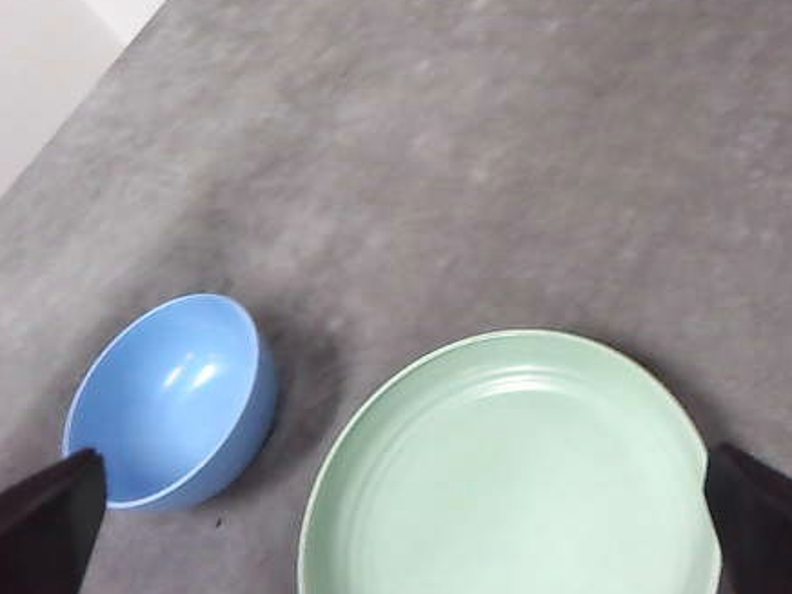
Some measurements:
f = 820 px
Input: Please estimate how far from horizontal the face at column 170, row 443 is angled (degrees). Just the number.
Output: 21
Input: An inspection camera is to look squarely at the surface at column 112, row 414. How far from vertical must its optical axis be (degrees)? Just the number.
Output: 58
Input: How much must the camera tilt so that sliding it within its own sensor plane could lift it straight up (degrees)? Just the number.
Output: 46
